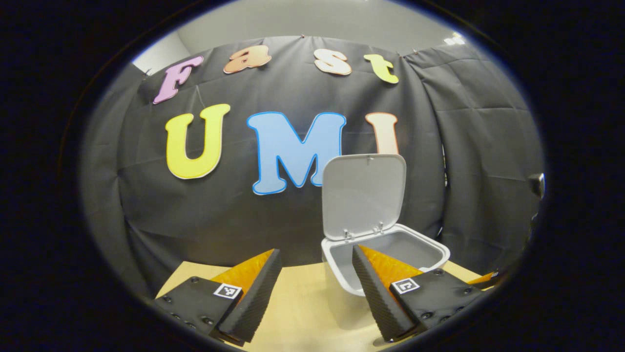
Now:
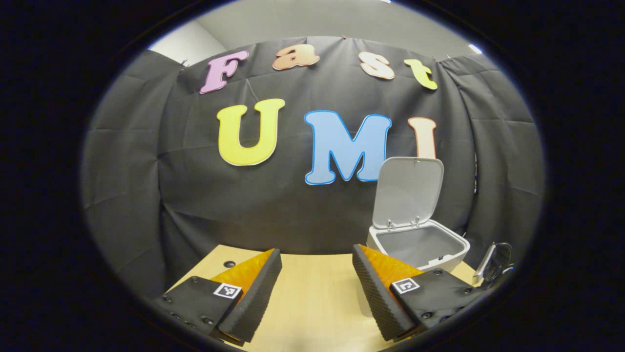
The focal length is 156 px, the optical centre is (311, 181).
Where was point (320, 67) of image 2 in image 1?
[271, 67]
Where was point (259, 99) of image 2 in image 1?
[206, 105]
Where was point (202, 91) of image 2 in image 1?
[155, 101]
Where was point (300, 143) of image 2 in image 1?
[246, 149]
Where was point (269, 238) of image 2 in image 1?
[228, 253]
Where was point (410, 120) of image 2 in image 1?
[368, 116]
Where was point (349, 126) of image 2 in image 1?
[298, 127]
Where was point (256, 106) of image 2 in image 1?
[201, 114]
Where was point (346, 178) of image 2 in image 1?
[299, 184]
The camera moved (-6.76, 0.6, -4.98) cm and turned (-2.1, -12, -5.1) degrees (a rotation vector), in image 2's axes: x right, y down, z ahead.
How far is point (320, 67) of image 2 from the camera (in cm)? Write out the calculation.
In image 1: (271, 67)
Lens distortion: too large to triangulate
Depth by eye: about 57.1 cm
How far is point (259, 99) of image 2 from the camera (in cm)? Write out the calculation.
In image 1: (206, 105)
Lens distortion: too large to triangulate
Depth by eye: about 58.3 cm
